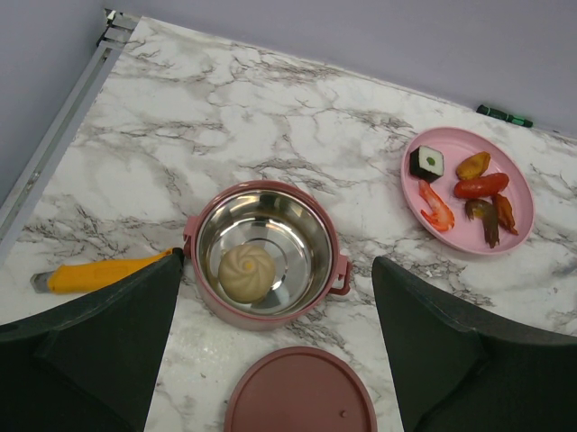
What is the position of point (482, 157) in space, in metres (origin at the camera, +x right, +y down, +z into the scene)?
(0.279, -0.091, 0.512)

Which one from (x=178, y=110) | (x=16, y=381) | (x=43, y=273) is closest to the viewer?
(x=16, y=381)

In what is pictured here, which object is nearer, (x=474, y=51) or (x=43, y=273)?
(x=43, y=273)

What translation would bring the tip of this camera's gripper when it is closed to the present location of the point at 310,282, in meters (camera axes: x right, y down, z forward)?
(0.027, 0.048, 0.232)

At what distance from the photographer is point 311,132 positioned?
497mm

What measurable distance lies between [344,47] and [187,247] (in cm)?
39.5

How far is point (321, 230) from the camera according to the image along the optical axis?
37.3 centimetres

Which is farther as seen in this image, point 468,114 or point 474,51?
point 468,114

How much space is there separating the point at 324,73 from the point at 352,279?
0.33m

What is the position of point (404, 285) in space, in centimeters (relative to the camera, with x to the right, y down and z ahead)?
(3.5, 2.0, 11.0)

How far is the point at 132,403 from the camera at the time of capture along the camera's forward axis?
0.10 metres

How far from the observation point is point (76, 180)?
0.40 m

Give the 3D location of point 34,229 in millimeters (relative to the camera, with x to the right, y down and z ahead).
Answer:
(-270, 9, 367)

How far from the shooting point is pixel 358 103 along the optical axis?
53.8 cm

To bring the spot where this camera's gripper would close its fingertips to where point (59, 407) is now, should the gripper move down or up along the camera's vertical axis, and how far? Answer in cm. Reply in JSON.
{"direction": "down", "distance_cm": 2.0}

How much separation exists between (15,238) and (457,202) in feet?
1.76

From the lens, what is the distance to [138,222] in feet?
1.29

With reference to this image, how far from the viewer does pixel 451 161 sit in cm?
52.0

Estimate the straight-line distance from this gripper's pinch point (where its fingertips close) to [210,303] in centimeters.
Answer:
21.9

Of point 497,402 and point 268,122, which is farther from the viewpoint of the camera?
point 268,122

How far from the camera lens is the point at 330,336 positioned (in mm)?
383

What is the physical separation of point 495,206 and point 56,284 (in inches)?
21.31

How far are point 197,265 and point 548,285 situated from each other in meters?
0.46

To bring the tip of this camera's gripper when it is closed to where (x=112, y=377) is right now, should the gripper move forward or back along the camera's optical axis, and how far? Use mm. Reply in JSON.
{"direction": "back", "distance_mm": 56}

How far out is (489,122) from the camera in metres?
0.58

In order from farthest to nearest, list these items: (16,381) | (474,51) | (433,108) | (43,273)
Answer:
(433,108), (474,51), (43,273), (16,381)

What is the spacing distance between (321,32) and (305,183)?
9.52 inches
